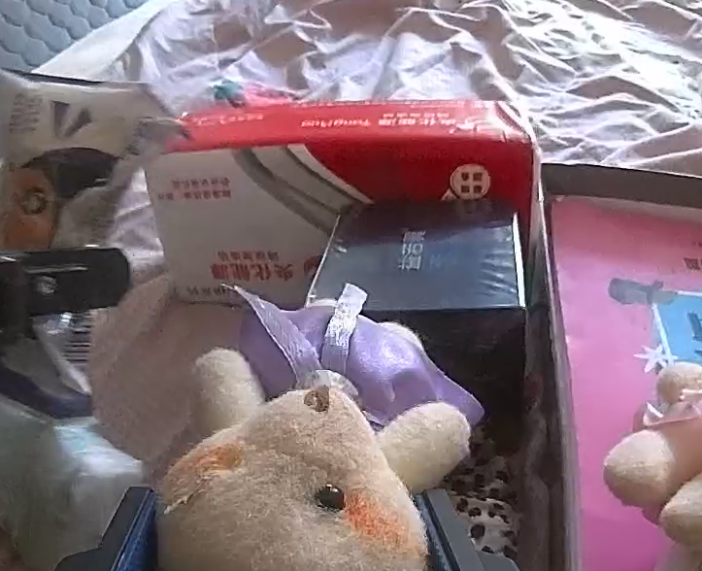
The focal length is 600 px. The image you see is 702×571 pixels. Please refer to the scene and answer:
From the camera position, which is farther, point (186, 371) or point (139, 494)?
point (186, 371)

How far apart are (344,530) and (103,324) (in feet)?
0.745

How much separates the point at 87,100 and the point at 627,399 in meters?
0.218

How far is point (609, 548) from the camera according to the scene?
0.557ft

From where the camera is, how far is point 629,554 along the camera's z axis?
166 mm

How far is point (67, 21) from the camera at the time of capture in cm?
85.2

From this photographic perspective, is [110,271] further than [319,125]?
No

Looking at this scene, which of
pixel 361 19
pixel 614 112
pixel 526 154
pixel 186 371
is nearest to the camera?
pixel 526 154

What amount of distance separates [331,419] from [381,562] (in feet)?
0.091

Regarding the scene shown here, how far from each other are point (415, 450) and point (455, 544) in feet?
0.094

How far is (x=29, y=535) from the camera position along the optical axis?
17.2cm

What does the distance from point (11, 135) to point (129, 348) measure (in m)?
0.140

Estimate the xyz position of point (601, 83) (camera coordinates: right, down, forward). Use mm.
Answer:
(223, -181, 478)

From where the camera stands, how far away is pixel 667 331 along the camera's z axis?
0.795ft

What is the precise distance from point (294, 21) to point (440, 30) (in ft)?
0.499

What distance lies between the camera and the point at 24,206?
155 millimetres

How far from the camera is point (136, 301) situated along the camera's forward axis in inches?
11.65

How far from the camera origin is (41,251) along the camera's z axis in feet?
0.515

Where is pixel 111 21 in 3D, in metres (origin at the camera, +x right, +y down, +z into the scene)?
(-0.425, -0.497, 0.967)

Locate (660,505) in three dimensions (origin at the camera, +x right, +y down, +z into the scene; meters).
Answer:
(0.084, 0.056, 0.137)

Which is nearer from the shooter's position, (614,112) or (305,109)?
(305,109)

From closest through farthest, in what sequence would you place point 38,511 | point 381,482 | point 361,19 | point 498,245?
point 381,482 → point 38,511 → point 498,245 → point 361,19

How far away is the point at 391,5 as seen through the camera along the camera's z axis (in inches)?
24.88
